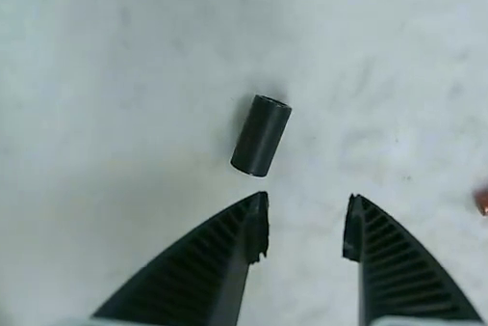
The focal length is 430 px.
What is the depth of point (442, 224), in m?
0.198
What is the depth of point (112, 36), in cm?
20.5
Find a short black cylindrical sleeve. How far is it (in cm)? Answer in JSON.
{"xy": [262, 134], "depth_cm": 18.8}
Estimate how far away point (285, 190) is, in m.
0.204
